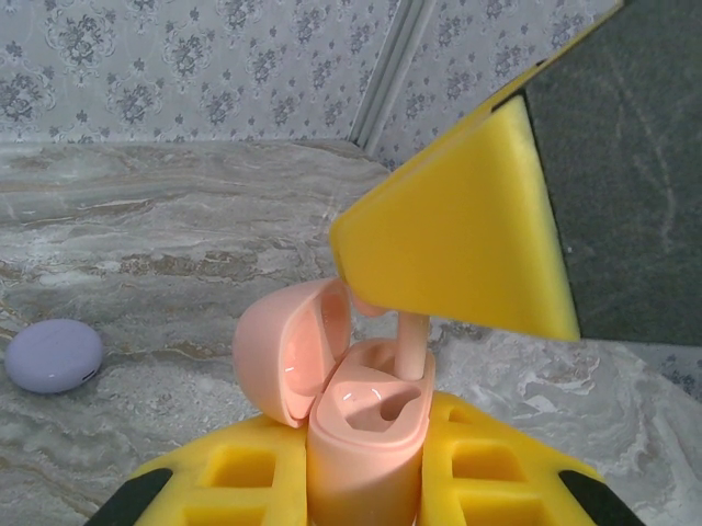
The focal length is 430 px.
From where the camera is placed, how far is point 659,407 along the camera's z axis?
0.479 metres

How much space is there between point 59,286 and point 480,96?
636 millimetres

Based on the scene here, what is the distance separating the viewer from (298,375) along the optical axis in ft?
0.251

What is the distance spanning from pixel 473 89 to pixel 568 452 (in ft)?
1.825

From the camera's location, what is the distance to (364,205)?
0.074 metres

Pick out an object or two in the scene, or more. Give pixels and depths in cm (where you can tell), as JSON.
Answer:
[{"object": "open pink charging case", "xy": [368, 427]}, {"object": "pink earbud", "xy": [409, 347], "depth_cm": 8.6}]

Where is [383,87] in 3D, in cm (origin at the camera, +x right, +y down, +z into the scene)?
(4.9, -32.4, 78.7)

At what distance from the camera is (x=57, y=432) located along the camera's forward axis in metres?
0.238

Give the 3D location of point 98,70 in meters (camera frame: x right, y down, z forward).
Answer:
(-0.281, -0.210, 0.463)

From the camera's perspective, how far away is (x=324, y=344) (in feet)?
0.287

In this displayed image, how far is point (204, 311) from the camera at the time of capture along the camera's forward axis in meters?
0.346

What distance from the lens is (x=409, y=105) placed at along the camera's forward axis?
2.569 ft

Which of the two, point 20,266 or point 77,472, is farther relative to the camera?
point 20,266

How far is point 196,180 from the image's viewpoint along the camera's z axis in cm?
49.5

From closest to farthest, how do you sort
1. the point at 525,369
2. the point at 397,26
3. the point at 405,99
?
1. the point at 525,369
2. the point at 397,26
3. the point at 405,99

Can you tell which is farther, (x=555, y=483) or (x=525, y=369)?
(x=525, y=369)

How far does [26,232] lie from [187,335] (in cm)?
16.0

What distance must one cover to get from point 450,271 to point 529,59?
0.690 m
